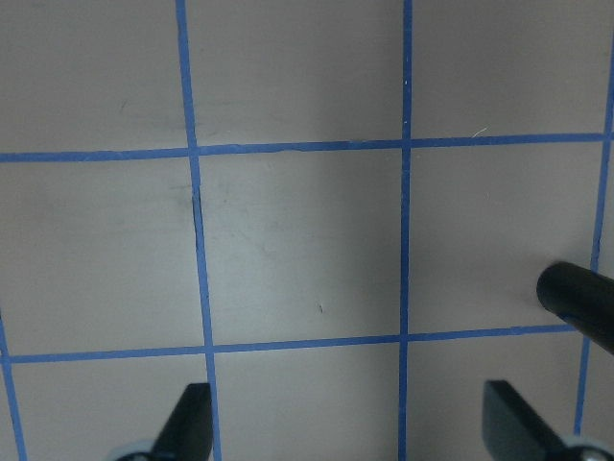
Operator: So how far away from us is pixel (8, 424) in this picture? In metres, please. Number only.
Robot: 0.544
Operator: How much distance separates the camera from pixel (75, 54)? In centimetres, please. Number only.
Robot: 46.7
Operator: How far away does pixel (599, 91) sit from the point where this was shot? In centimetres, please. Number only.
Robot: 51.0
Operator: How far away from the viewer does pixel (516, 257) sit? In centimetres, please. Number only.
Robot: 54.5
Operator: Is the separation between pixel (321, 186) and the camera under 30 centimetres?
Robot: no
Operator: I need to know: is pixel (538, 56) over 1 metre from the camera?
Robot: no
